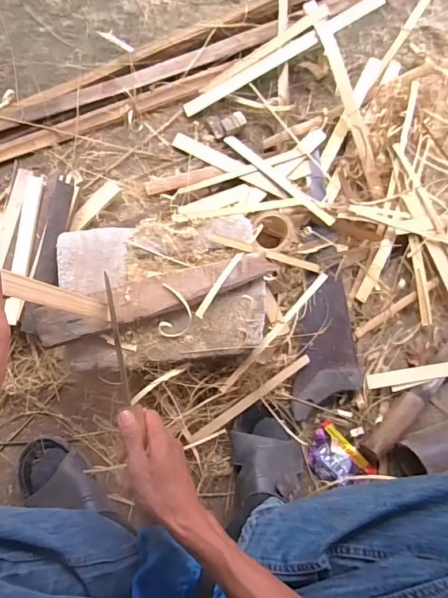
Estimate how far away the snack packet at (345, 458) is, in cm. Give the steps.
Endpoints: (322, 424), (374, 476)
Physical size: about 11.7 cm
Apparent size = sqrt((374 - 322)^2 + (476 - 424)^2) = 74 px
Focal length: about 420 px
Distance from the camera = focal length * physical size / apparent size = 420 * 11.7 / 74 = 66.4 cm
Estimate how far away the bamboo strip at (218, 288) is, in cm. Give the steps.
Endpoints: (239, 252), (197, 317)
Physical size: about 10.5 cm
Apparent size = sqrt((239 - 197)^2 + (317 - 252)^2) = 77 px
Distance from the camera = focal length * physical size / apparent size = 420 * 10.5 / 77 = 57.3 cm
